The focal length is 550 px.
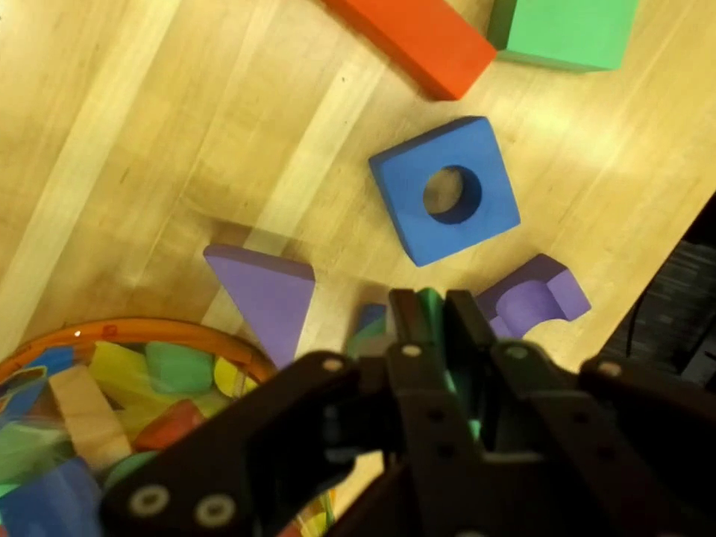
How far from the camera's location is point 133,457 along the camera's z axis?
263mm

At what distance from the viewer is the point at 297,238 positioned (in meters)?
0.386

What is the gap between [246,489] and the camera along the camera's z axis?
85 mm

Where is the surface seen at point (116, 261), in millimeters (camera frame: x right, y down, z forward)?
(-167, -5, 373)

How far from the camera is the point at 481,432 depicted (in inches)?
5.26

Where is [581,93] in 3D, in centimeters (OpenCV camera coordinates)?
(15.7, -12.3, 39.3)

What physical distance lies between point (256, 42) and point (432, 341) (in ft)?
0.922

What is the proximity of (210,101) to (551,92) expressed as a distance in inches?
9.24

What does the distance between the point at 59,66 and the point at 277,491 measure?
1.108 feet

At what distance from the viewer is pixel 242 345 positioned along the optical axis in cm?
39.1

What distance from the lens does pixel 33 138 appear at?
1.133ft

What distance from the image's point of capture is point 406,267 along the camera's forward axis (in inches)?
15.94

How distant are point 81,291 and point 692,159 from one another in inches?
17.88

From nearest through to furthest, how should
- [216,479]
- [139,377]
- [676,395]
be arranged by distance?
[216,479]
[676,395]
[139,377]

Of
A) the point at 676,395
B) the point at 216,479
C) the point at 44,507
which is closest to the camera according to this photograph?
the point at 216,479

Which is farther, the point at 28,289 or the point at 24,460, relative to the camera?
the point at 28,289

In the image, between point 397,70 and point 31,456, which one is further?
point 397,70

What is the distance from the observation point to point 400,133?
37.7 cm

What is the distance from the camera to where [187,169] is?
36.3cm

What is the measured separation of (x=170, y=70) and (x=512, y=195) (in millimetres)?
236

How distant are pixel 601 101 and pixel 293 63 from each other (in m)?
0.219

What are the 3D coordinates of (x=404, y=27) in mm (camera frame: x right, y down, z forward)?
(28, -144, 329)

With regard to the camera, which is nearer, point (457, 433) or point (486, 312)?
point (457, 433)
